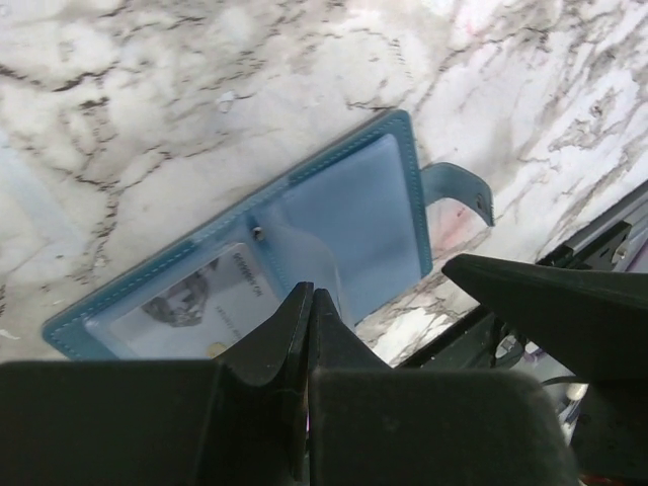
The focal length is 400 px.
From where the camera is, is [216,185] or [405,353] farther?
[405,353]

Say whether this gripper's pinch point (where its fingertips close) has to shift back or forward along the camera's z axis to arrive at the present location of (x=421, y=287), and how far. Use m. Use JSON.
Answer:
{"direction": "forward", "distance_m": 0.102}

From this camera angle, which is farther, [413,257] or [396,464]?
[413,257]

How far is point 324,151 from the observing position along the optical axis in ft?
0.516

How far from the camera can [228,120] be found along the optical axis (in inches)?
5.20

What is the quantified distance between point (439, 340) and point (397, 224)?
16.6 cm

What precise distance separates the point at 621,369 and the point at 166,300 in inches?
6.69

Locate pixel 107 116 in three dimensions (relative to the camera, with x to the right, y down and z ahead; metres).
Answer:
(-0.062, -0.037, 0.112)

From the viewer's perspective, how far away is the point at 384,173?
16.9cm

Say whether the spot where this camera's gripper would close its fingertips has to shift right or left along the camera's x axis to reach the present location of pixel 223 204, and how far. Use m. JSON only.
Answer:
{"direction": "left", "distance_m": 0.032}

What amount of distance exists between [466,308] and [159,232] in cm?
23.8

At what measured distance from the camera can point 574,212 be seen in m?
0.328

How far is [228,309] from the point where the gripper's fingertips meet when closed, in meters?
0.035

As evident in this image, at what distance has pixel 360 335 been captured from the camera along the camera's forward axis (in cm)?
24.1

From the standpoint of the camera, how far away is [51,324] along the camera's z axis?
0.130 meters

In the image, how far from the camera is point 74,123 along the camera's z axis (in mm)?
108

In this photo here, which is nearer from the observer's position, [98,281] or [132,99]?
[132,99]

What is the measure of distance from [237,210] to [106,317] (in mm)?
58

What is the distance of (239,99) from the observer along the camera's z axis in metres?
0.130

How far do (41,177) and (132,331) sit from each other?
0.058 metres

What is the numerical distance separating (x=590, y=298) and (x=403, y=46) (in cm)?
11.5

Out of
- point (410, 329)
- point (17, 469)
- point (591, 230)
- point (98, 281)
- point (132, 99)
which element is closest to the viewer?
point (17, 469)

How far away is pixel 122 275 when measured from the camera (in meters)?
0.137

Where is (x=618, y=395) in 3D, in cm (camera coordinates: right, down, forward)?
(11.1, 5.6, 14.9)

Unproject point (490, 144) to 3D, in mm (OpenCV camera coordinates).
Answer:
(90, -57, 218)

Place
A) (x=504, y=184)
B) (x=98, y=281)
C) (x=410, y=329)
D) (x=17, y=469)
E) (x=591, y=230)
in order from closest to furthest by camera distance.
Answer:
(x=17, y=469)
(x=98, y=281)
(x=504, y=184)
(x=410, y=329)
(x=591, y=230)

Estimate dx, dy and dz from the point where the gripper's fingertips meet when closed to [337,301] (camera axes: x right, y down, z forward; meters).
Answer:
(0.012, 0.007, 0.046)
